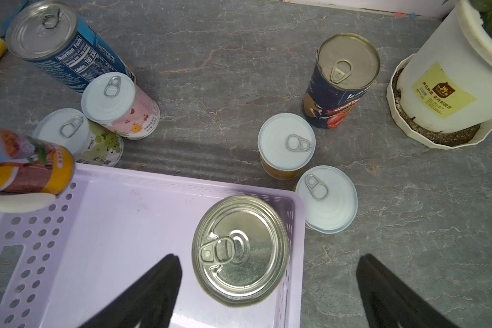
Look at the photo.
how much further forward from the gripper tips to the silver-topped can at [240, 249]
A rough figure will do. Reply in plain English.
Measured along the approach axis, the fingertips are short of the silver-topped can at [240, 249] by 53 millimeters.
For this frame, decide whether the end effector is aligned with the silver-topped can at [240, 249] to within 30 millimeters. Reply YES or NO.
NO
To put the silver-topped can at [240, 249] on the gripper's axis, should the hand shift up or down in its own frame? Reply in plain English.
In the tool frame, the vertical direction toward the silver-topped can at [240, 249] is down.
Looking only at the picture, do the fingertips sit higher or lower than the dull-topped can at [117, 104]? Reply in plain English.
The fingertips are lower in the picture.
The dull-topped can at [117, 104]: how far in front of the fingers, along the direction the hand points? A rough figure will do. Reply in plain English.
The remaining forward travel before the fingers are even with the dull-topped can at [117, 104] is 198 millimeters.
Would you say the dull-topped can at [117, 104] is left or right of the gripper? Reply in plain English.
To line up with the dull-topped can at [117, 104], the gripper must shift left.
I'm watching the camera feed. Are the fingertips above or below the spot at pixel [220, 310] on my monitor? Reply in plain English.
In the photo, the fingertips are above the spot at pixel [220, 310].
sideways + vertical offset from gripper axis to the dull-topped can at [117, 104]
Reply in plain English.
The sideways and vertical offset from the gripper's axis to the dull-topped can at [117, 104] is 207 millimeters to the left and 35 millimeters up.
